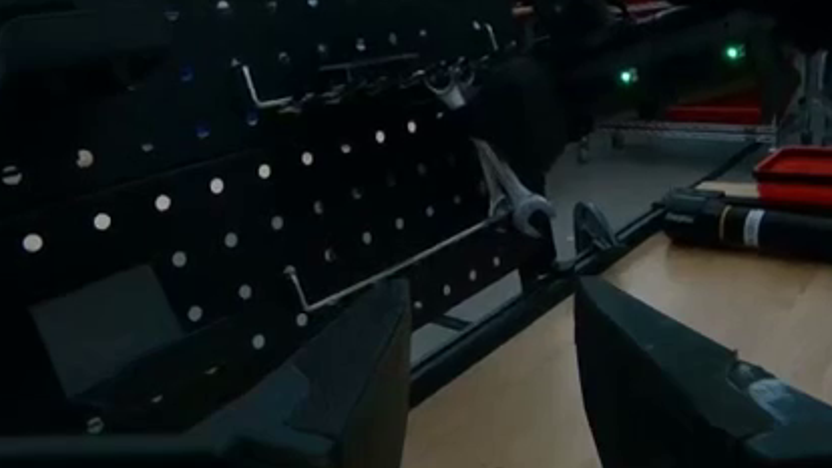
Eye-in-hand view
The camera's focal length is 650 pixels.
1. how much left or right till im lined up with the black perforated peg board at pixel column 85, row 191
left 18.4 centimetres
2. If I'm looking through this camera, how far away is the black perforated peg board?
31.5 centimetres
